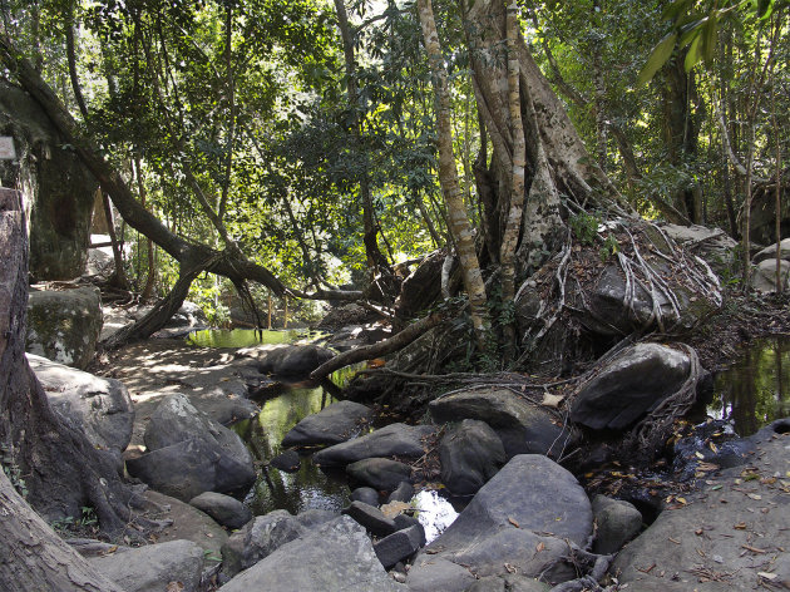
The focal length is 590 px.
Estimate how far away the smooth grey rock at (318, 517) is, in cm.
462.5
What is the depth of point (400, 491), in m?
5.154
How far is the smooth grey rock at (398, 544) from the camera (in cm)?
399.2
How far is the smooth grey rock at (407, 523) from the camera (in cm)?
456.6
